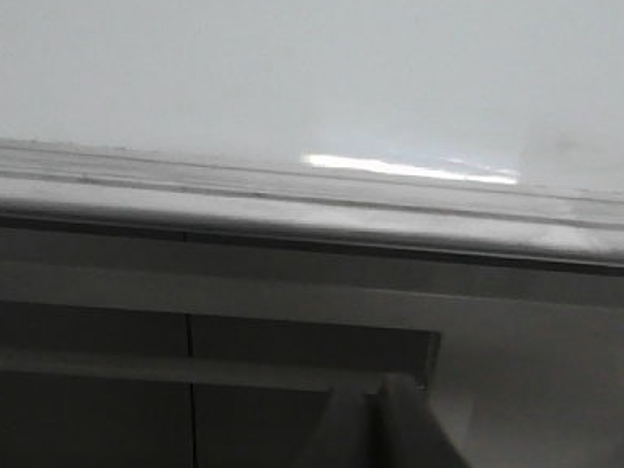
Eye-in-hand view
How far into the scene is the spot at pixel [557, 261], counting from the camera? Write numbers in words.
Answer:
twenty-three centimetres
Which has the larger distance to the camera, the spot at pixel [603, 314] or the spot at pixel [591, 126]?
Answer:
the spot at pixel [603, 314]
Say which is more distant from the camera: the spot at pixel [459, 361] or the spot at pixel [21, 106].
Answer:
the spot at pixel [459, 361]
Compute the depth of the spot at pixel [163, 151] in camera coordinates. Write numbers in words.
Answer:
twenty-three centimetres
Depth to the spot at pixel [71, 235], please. Write numbers in words.
Answer:
twenty-four centimetres
Measure the spot at pixel [71, 235] to the spot at pixel [603, 314], straight line. Write numbers in words.
Answer:
nineteen centimetres
Quick check: how far is the spot at pixel [459, 361] from the spot at pixel [591, 126]? Write numbers in words.
Answer:
twelve centimetres
